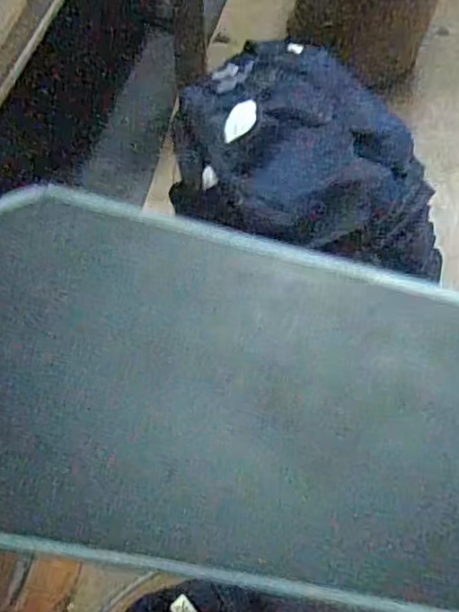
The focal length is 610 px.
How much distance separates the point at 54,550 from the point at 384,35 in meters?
1.584

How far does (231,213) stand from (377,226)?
0.816 feet

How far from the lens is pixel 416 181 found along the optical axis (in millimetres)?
1074

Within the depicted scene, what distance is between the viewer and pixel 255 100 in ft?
3.001

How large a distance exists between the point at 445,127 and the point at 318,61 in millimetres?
709

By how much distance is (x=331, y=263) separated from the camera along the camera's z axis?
1.378 feet

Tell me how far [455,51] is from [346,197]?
3.112ft

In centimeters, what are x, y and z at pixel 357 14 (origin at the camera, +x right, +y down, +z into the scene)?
(30.3, -69.9, 153.6)

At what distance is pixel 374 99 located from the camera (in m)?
1.066

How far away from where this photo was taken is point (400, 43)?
1.630 m

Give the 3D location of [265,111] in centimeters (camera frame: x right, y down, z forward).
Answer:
(5.0, -28.7, 92.8)

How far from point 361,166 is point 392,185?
0.070m

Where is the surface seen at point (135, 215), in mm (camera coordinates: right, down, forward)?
(-70, -66, 443)

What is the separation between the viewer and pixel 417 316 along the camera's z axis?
41.2 centimetres

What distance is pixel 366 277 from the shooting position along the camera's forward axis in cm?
41.5

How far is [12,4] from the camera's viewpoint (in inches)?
24.87

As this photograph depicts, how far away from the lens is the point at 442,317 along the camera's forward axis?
410 mm

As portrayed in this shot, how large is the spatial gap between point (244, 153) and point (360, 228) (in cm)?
24.1

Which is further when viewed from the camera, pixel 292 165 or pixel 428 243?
pixel 428 243

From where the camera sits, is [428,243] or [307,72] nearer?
[307,72]
